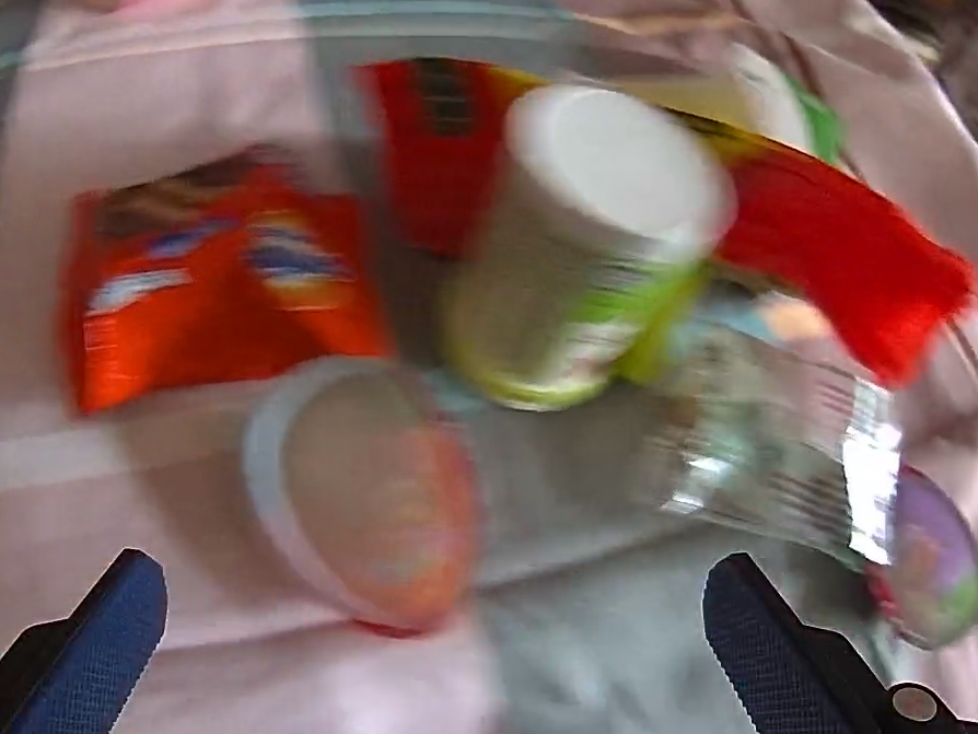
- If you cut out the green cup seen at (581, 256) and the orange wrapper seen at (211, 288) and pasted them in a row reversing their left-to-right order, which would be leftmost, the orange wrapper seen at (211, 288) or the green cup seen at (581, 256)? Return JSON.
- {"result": "the green cup"}
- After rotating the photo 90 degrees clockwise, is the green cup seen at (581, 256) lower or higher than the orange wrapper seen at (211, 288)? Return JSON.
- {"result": "lower"}
